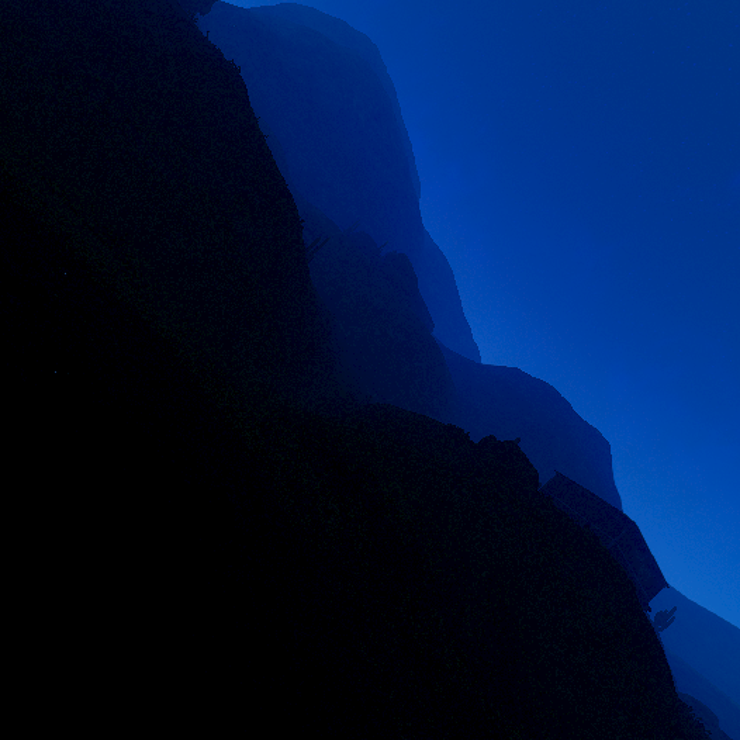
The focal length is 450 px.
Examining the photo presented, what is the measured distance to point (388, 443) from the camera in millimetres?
24568

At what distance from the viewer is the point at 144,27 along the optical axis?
2780cm

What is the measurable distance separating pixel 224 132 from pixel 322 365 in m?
18.6

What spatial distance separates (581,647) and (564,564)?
3577mm

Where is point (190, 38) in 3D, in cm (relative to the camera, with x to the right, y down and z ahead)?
(-1271, -2343, 3083)

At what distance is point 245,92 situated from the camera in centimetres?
3149

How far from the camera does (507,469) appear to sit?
93.6 ft

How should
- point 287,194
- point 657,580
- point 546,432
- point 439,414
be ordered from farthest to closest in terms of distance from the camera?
point 546,432
point 439,414
point 657,580
point 287,194

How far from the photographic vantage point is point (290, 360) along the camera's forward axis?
29411 mm

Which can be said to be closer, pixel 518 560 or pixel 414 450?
pixel 518 560

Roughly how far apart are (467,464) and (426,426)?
4.35 meters

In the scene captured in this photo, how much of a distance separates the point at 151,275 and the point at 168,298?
1.39 metres

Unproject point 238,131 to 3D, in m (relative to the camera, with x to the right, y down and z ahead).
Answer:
(-8.81, -15.92, 29.40)

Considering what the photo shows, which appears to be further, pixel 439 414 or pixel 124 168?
pixel 439 414

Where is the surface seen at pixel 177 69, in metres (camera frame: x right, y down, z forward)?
(-11.51, -17.96, 26.06)

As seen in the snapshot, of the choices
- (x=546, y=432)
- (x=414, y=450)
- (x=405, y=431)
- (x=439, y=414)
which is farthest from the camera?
(x=546, y=432)

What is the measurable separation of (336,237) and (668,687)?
189ft

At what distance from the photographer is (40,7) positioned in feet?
71.3

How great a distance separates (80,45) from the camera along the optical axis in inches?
860

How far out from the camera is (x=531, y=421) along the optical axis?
79.6 meters

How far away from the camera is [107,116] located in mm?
21095

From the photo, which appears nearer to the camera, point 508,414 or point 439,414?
point 439,414

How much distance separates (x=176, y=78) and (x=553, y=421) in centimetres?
7597
